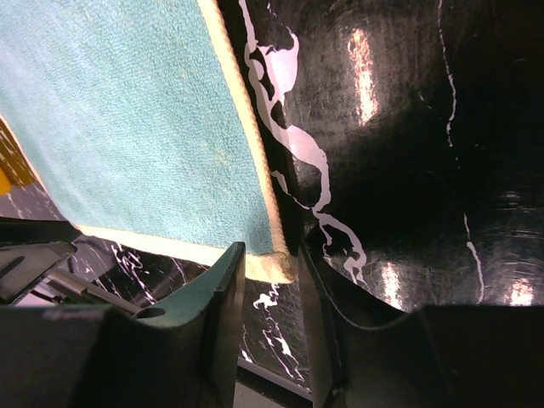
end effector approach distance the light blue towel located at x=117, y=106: 6.1 centimeters
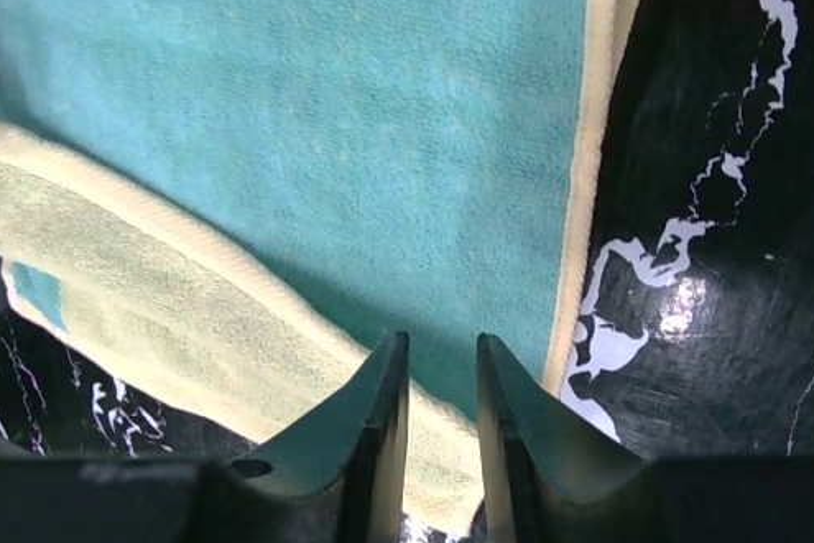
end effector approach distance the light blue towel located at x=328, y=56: 7.8 centimeters
